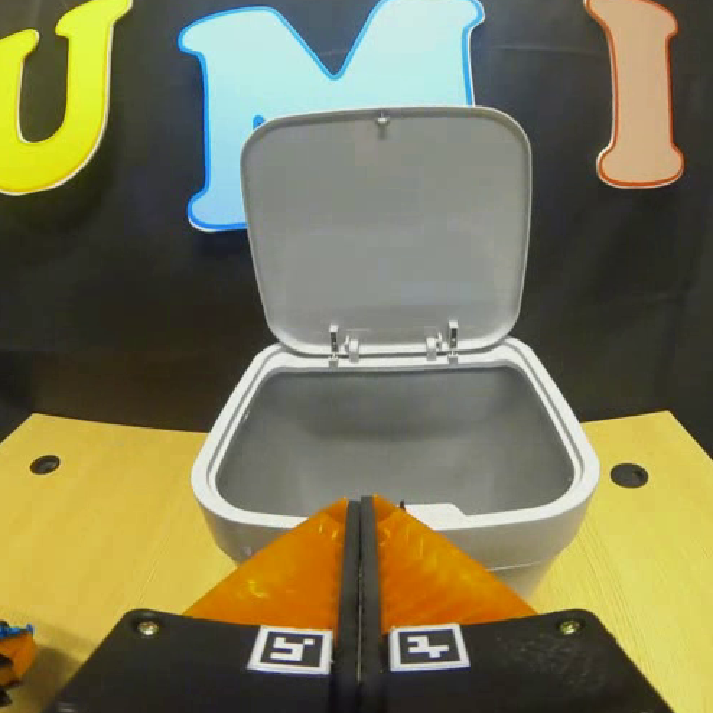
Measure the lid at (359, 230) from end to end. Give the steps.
Actual size: about 18.2 cm
Endpoints: (248, 230), (527, 230)
Size in pixels = 527 - 248 = 279 px
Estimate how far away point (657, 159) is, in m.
0.456
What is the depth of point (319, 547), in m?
0.111
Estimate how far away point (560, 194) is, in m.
0.490
